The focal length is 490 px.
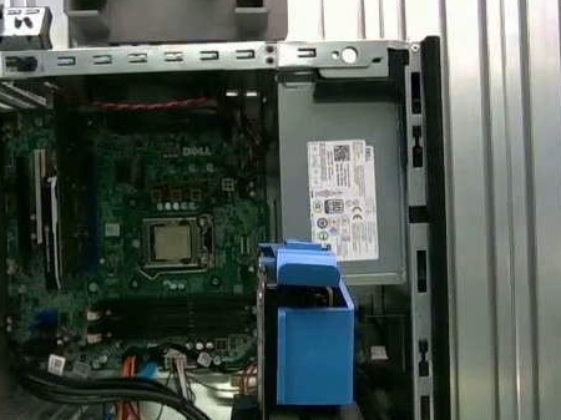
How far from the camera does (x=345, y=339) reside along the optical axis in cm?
12.7

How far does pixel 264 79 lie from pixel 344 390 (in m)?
0.244

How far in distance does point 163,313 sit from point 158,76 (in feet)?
0.753

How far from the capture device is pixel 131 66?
0.984 ft

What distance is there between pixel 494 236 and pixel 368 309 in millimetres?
144

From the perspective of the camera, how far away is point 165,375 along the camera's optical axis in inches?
16.59

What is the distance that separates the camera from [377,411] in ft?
1.259

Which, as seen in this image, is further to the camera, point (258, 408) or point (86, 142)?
point (86, 142)

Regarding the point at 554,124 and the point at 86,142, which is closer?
the point at 86,142

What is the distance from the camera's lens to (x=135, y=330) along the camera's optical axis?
446 mm

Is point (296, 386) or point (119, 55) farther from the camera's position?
point (119, 55)

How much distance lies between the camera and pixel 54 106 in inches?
15.01

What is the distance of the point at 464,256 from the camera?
0.482 metres

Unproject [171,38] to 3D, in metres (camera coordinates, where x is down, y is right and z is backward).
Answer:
(-0.163, -0.104, -0.468)

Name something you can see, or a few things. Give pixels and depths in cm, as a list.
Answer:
- open computer case (428, 229): 31.0 cm
- slatted metal table (541, 104): 48.7 cm
- grey power supply (348, 197): 31.9 cm
- green motherboard (168, 229): 44.9 cm

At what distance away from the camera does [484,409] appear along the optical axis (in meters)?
0.481

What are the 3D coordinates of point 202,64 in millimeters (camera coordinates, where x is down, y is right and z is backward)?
(-89, -48, -302)

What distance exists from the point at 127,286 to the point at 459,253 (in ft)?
1.042
